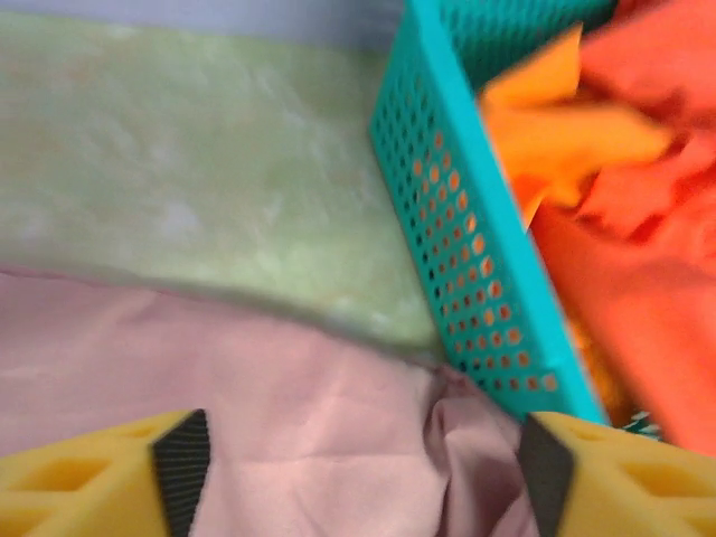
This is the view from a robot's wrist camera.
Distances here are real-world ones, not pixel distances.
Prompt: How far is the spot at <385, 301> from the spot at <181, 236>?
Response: 114 mm

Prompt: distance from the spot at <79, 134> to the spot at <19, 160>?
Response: 28 mm

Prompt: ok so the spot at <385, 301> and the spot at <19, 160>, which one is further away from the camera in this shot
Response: the spot at <385, 301>

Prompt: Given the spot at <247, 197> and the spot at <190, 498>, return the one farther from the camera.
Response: the spot at <247, 197>

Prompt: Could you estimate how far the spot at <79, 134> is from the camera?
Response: 205 mm

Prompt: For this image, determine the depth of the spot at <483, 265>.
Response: 197 mm

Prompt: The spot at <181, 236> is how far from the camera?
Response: 212 mm

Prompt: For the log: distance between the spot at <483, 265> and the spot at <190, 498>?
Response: 150 mm

